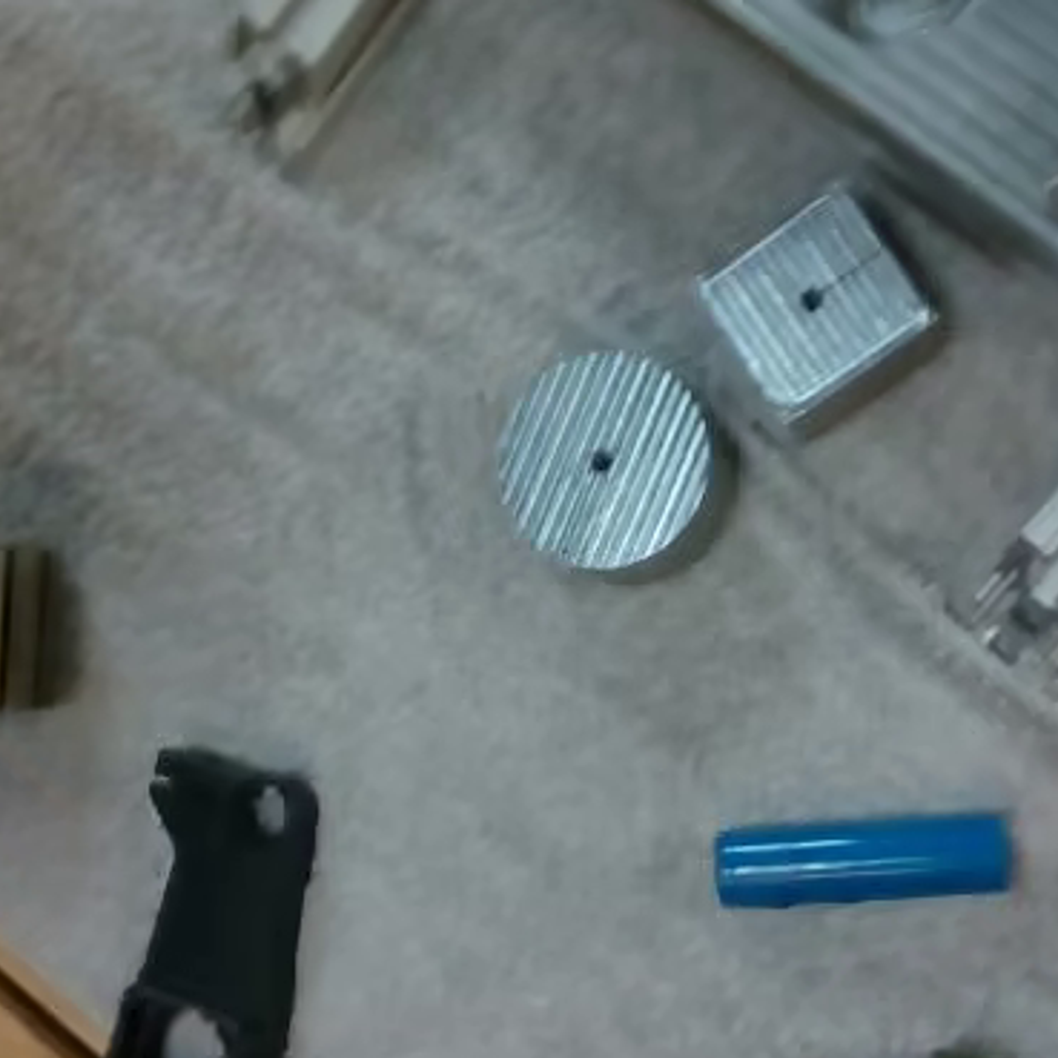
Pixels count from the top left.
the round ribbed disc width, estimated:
1.9 inches
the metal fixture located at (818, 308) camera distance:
14.9 inches
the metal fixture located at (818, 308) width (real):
1.5 inches
